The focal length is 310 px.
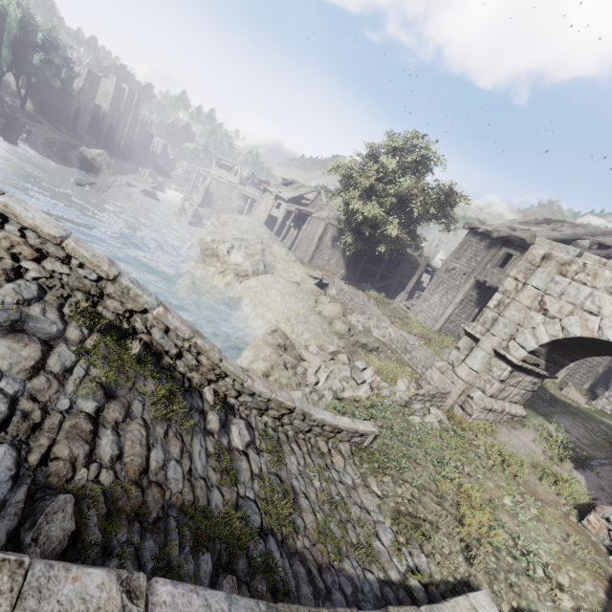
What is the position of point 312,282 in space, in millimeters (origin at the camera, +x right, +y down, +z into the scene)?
(402, -1515, 19781)

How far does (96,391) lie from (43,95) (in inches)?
2730

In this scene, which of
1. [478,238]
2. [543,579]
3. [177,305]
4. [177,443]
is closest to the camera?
[177,443]

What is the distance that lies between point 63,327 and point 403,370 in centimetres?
1170

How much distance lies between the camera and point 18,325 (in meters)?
3.25

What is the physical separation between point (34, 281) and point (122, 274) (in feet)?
3.19

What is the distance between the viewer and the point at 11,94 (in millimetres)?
56156

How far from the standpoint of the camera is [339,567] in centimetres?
480

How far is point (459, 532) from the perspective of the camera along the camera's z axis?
6.62 metres

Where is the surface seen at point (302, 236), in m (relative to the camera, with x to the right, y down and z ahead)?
(-0.40, -8.34, 36.81)

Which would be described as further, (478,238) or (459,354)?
(478,238)

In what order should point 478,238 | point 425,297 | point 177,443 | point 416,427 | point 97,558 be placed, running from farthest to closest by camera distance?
point 425,297 > point 478,238 > point 416,427 > point 177,443 > point 97,558

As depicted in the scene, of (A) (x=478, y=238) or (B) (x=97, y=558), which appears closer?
(B) (x=97, y=558)

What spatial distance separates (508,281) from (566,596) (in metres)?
8.24

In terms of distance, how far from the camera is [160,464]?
352 centimetres

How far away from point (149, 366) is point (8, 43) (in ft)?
165

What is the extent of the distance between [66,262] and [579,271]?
40.3 feet

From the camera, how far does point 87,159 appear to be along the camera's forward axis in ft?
105

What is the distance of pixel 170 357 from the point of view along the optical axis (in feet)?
16.9

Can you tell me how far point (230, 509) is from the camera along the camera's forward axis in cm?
406

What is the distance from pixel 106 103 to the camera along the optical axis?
193ft

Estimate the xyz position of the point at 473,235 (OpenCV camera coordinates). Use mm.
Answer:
(11509, -4820, 20984)

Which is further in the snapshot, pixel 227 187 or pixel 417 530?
pixel 227 187
